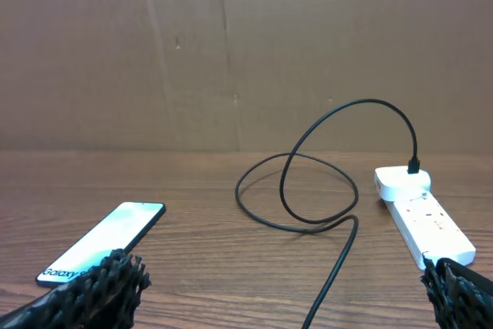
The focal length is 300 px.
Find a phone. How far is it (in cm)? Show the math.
Location: (120, 229)
Endpoints: (58, 284), (152, 203)
Size in pixels = sqrt((152 - 58)^2 + (284 - 203)^2) = 124 px
True size: about 15.3 cm
Depth = focal length * true size / size in pixels = 300 * 15.3 / 124 = 37.0 cm
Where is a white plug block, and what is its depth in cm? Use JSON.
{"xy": [435, 238], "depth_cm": 33.5}
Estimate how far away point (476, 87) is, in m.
0.538
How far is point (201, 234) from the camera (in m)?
0.395
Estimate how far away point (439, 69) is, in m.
0.533
